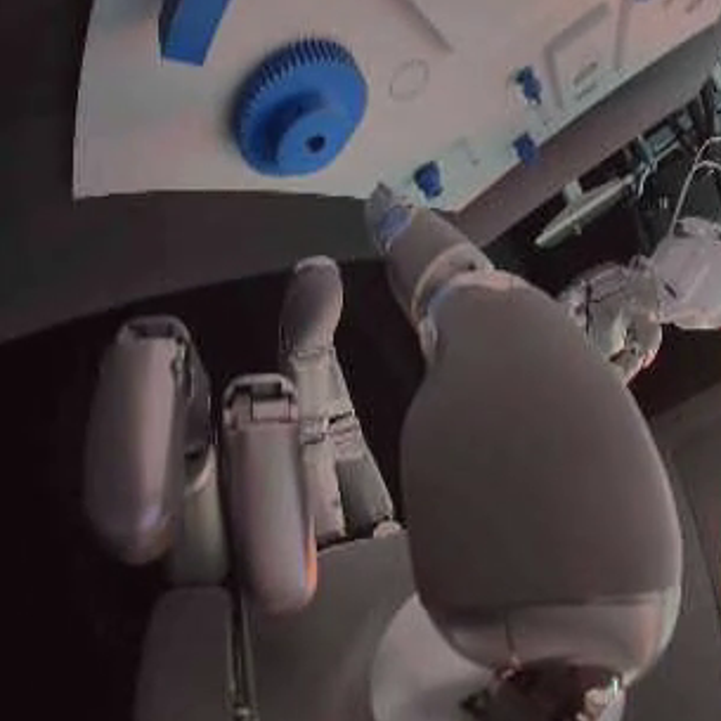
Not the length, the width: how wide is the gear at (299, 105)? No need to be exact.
6 centimetres
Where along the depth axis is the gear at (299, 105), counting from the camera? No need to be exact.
11 centimetres
